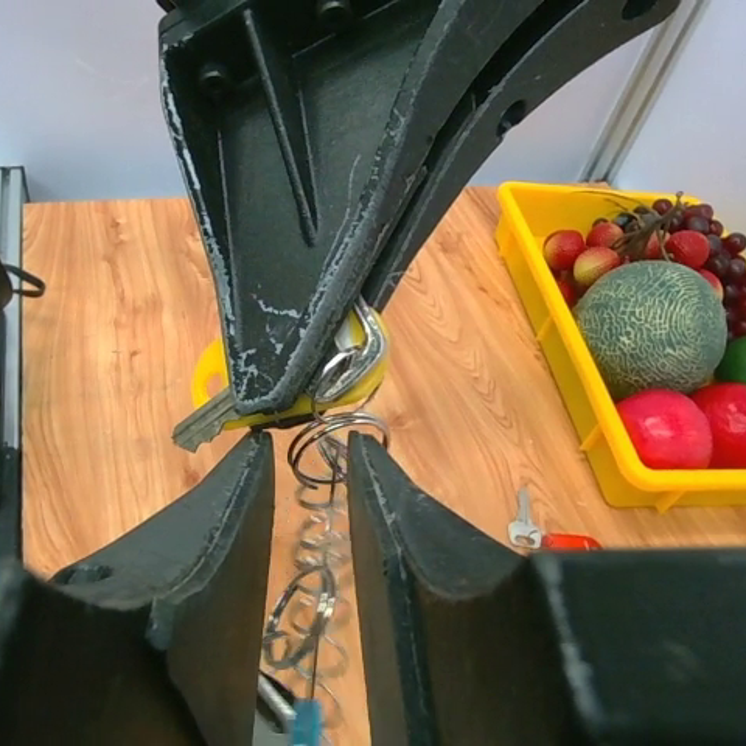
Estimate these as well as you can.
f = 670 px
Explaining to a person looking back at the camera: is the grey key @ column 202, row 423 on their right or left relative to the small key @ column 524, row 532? right
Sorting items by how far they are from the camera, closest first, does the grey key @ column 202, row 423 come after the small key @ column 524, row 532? no
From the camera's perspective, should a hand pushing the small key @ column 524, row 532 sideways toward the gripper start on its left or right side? right
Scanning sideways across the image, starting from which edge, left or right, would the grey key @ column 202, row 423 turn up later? right
